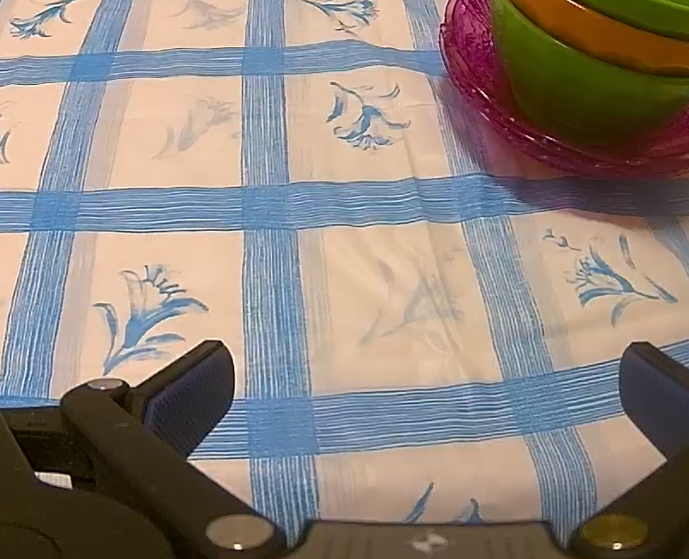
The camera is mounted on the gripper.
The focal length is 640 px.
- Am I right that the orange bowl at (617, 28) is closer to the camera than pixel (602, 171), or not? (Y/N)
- Y.
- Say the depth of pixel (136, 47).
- ~39.0 centimeters.
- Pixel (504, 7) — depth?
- ~29.5 centimeters.
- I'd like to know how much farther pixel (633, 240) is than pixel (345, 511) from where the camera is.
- ~7.5 centimeters.
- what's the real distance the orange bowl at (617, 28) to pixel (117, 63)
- ~30.2 centimeters.
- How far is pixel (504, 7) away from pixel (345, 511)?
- ~24.9 centimeters.
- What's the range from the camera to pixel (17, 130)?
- ~34.2 centimeters.
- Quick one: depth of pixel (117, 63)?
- ~38.1 centimeters.
